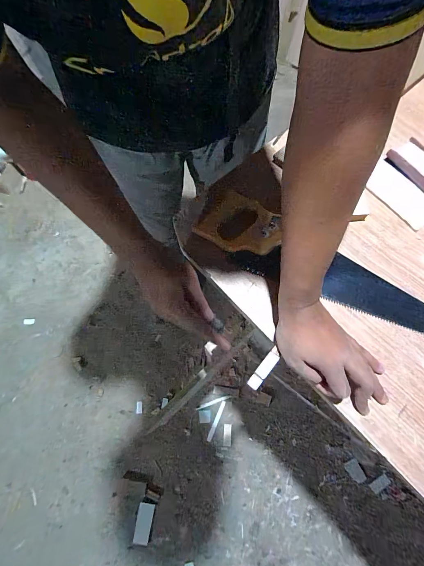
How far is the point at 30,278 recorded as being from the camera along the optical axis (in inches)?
48.76

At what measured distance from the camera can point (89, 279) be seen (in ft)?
4.026

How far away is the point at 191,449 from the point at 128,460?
0.214 meters

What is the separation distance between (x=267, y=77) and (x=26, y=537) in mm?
1418

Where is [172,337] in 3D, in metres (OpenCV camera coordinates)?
(-0.155, 0.215, 1.142)

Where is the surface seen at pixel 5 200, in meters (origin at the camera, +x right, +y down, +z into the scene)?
(-0.974, -0.389, 1.356)

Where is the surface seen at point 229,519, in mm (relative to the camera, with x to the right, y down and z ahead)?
(57, 767, 936)

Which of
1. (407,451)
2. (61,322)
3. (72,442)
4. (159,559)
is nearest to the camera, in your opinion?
(407,451)

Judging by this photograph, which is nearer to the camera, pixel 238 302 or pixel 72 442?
pixel 238 302

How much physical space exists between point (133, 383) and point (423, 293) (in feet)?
3.180

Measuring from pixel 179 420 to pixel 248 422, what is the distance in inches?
9.78

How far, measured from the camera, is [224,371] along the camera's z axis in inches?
42.58

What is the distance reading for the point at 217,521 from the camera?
937 mm

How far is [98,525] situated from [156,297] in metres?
0.780

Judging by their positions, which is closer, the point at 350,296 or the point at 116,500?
the point at 350,296

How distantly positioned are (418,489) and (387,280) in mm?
268

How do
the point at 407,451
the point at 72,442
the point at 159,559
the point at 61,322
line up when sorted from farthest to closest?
1. the point at 61,322
2. the point at 72,442
3. the point at 159,559
4. the point at 407,451

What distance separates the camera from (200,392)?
1.067 meters

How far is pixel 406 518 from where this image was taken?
0.934 m

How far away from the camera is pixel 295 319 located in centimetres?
36.3

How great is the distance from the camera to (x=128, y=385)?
1083mm

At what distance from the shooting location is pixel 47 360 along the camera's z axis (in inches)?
44.05

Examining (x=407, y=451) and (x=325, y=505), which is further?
(x=325, y=505)
